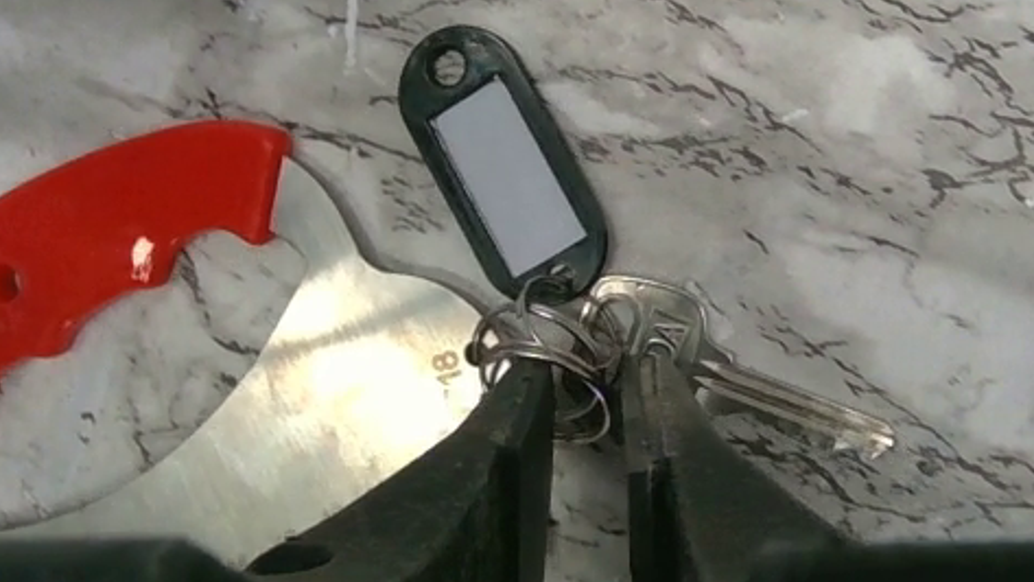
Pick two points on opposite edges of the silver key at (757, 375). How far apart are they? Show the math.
Actual span ≈ 5.3 cm
Edge pixels: (596, 284), (887, 449)
Span in the image = sqrt((887 - 596)^2 + (449 - 284)^2) = 335 px
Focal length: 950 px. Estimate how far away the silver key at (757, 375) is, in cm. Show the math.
Depth = focal length * actual span / span in the image = 950 * 5.3 / 335 = 15.0 cm
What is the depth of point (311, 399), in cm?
16.4
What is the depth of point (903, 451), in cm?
14.9
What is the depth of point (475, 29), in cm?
15.4
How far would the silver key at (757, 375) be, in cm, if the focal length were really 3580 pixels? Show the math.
Depth = focal length * actual span / span in the image = 3580 * 5.3 / 335 = 56.6 cm
